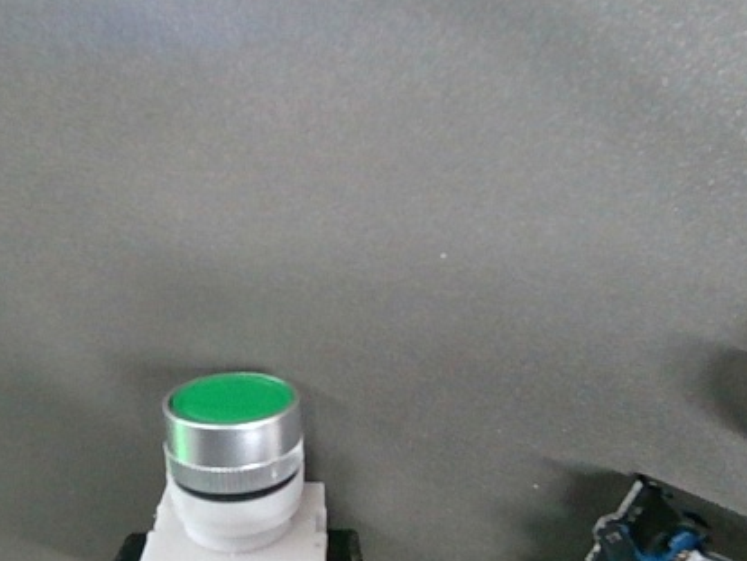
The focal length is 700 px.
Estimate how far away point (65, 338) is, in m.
0.154
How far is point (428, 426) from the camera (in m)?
0.152
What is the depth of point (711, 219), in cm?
13.1
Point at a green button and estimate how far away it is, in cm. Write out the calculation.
Position in the image: (231, 397)
Opposite edges: (172, 398), (295, 398)
Apparent size = 295 - 172 = 123 px
Physical size ≈ 2.5 cm
Distance = focal length × physical size / apparent size = 700 × 2.5 / 123 = 14.2 cm
